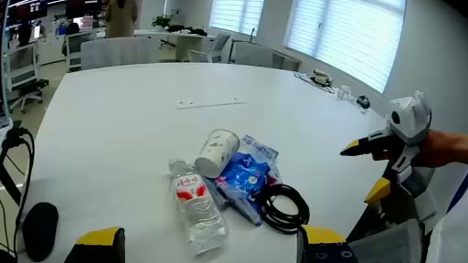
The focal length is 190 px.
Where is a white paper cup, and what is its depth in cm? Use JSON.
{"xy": [222, 142], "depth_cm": 35.2}
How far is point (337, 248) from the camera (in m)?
0.072
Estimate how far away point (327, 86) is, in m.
1.532
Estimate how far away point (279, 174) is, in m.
0.380
